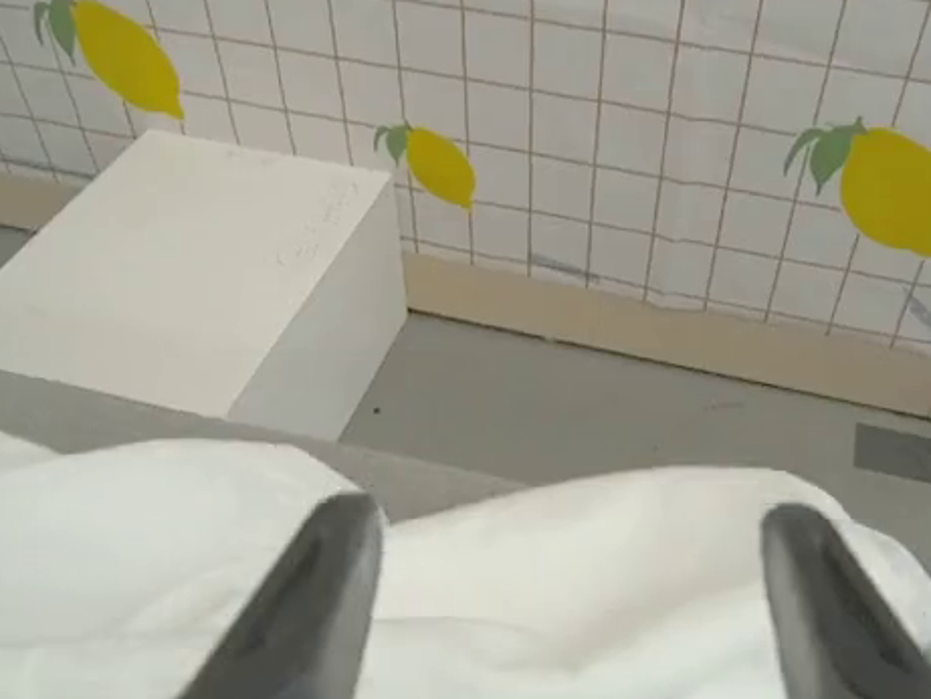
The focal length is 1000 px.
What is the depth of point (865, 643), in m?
0.088
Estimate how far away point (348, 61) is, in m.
0.731
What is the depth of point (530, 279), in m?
0.831
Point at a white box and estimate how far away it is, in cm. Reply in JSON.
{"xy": [192, 279], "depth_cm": 69.7}
